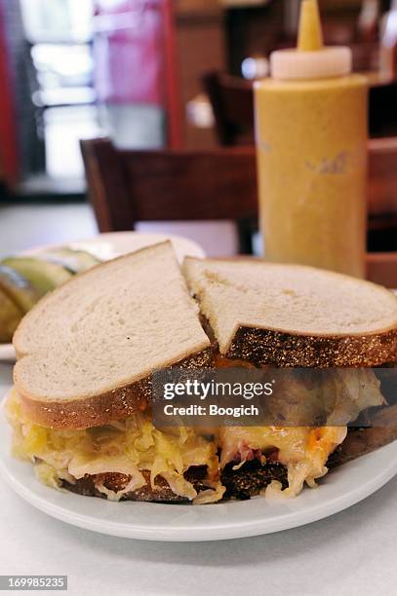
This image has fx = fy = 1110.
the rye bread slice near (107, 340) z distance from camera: 58.2 centimetres
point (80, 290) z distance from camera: 65.7 centimetres
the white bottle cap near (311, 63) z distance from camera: 70.1 centimetres
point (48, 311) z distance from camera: 63.8 centimetres
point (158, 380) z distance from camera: 52.3 centimetres
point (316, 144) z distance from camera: 71.7 centimetres
